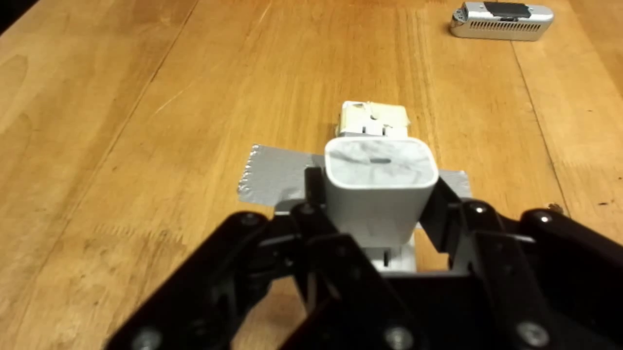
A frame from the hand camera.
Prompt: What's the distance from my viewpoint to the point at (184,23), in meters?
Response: 0.338m

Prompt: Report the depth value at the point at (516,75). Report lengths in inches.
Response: 12.2in

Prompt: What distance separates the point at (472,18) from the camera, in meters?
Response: 0.322m

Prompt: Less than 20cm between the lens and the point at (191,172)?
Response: nope

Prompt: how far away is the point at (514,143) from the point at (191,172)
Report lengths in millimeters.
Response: 233mm

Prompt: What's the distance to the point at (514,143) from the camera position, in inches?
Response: 10.4in

